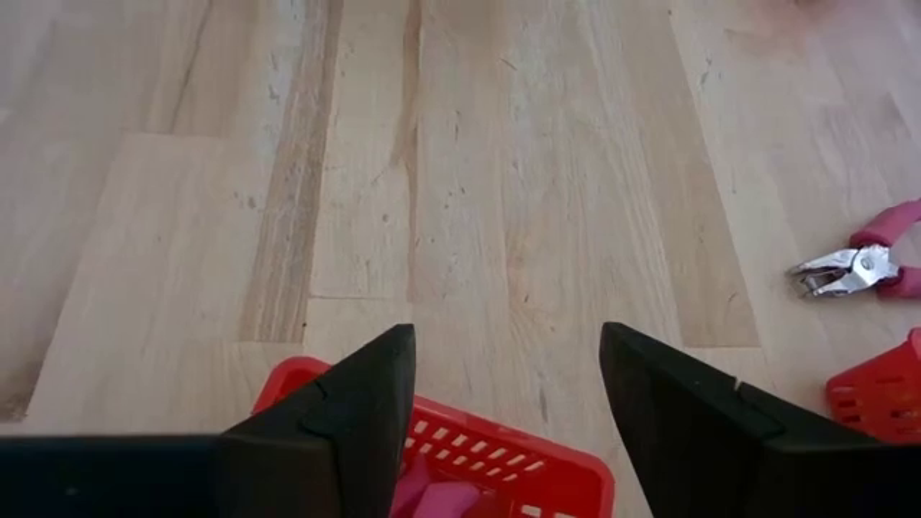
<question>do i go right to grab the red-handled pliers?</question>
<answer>Yes</answer>
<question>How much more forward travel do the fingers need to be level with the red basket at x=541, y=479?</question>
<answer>2.9 centimetres</answer>
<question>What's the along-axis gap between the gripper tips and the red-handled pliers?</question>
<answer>15.0 centimetres</answer>
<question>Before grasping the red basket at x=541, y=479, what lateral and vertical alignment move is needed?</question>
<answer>1.7 centimetres right and 7.2 centimetres down</answer>
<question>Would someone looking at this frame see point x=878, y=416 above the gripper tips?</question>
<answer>No</answer>
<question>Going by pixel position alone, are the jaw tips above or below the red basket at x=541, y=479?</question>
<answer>Above</answer>
